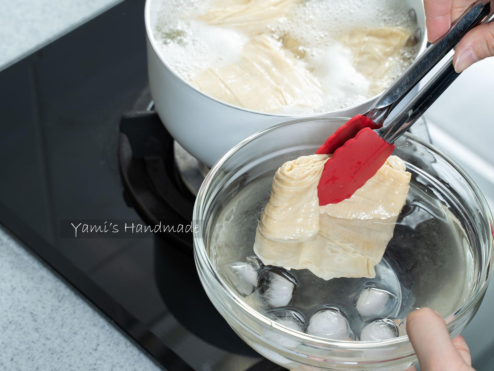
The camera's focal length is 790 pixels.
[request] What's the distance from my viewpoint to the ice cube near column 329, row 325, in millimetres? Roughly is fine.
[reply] 532 millimeters
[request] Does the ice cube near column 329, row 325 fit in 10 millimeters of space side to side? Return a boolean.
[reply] false
